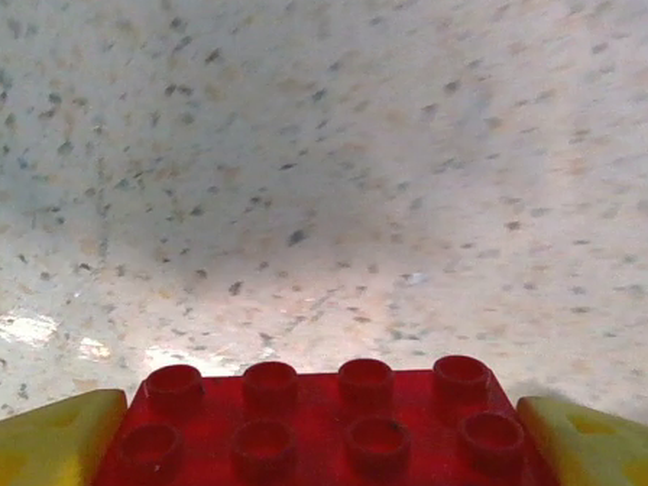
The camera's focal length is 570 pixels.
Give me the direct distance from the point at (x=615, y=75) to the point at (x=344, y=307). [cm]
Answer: 8.5cm
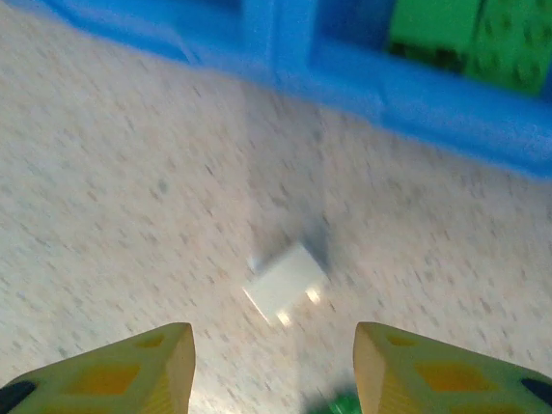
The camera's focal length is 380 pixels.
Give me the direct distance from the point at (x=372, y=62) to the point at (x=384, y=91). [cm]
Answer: 1.1cm
